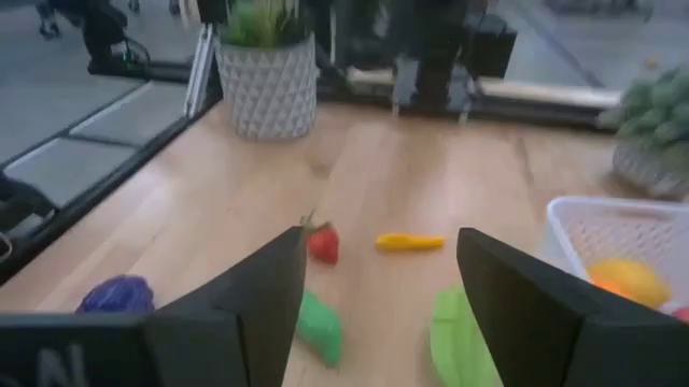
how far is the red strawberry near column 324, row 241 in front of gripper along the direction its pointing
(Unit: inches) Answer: 7.2 in
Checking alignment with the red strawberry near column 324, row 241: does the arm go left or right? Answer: left
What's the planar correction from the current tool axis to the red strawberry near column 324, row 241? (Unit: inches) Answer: 1.1 in to the left and 3.8 in down
